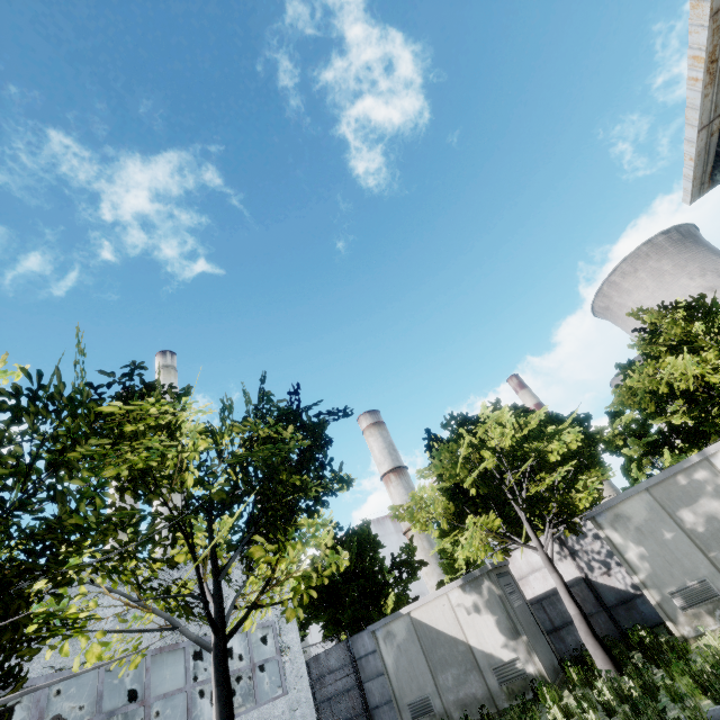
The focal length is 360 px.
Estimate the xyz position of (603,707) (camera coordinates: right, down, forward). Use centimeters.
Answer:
(493, 702, 728)

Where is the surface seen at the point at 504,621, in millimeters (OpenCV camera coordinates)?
(4605, 8333, 11469)

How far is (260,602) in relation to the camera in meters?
8.51

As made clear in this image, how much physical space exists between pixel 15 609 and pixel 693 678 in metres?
10.3

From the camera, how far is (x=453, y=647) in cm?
1202

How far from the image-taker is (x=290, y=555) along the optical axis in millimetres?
8852

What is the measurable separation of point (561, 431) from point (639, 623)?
700 cm

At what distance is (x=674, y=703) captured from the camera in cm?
654

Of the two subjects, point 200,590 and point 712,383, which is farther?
point 712,383

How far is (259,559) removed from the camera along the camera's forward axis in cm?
863

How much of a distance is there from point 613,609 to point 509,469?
7114mm

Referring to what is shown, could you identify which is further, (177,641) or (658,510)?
(177,641)

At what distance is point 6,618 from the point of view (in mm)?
3939

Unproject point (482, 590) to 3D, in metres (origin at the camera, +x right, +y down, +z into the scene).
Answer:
(4.11, 7.75, 12.12)

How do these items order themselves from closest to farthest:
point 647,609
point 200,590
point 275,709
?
1. point 200,590
2. point 647,609
3. point 275,709

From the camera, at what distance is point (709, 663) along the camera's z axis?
7438mm

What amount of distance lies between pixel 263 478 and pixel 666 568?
36.3 ft

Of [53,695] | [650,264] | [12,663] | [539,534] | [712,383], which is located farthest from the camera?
[650,264]

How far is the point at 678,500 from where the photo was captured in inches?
398

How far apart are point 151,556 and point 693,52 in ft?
56.2

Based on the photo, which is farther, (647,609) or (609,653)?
(647,609)

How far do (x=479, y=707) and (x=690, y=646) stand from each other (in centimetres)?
622

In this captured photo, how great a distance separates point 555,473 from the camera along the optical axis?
10.9m
